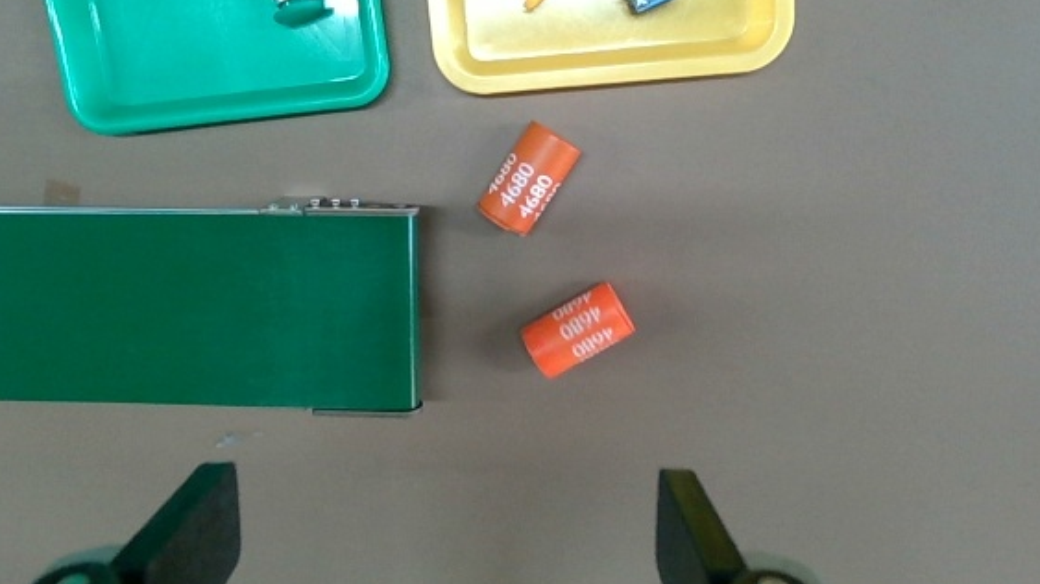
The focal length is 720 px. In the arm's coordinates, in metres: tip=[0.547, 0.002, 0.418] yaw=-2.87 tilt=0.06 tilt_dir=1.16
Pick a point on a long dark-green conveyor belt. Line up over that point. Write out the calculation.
Long dark-green conveyor belt: at (148, 307)
Going straight down, the gripper lands at: (501, 223)
Offset right in the image ≈ -0.262 m
Offset up in the image ≈ -0.057 m
Image right, in the arm's axes = (cos(yaw), sin(yaw)) = (cos(-2.87), sin(-2.87)) = (-0.963, -0.268)
Image up, in the arm's axes = (-sin(yaw), cos(yaw)) = (0.268, -0.963)
Move = offset right × image right + offset up × image up = -0.262 × (-0.963, -0.268) + (-0.057) × (0.268, -0.963) = (0.237, 0.125) m
Goal = tip + move = (0.547, 0.002) + (0.237, 0.125) = (0.784, 0.127) m
Distance to move = √(0.237² + 0.125²) = 0.268 m
Lined up to begin with (within 0.02 m)? 0.268 ≥ 0.02, so no
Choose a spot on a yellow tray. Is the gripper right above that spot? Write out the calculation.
Yellow tray: at (645, 48)
Going straight down, the gripper lands at: (501, 223)
Offset right in the image ≈ 0.110 m
Offset up in the image ≈ 0.130 m
Image right, in the arm's axes = (cos(yaw), sin(yaw)) = (cos(-2.87), sin(-2.87)) = (-0.963, -0.268)
Image up, in the arm's axes = (-sin(yaw), cos(yaw)) = (0.268, -0.963)
Move = offset right × image right + offset up × image up = 0.110 × (-0.963, -0.268) + 0.130 × (0.268, -0.963) = (-0.071, -0.155) m
Goal = tip + move = (0.547, 0.002) + (-0.071, -0.155) = (0.476, -0.153) m
Distance to move = √((-0.071)² + (-0.155)²) = 0.170 m
Lined up (within 0.02 m)? 0.170 ≥ 0.02, so no
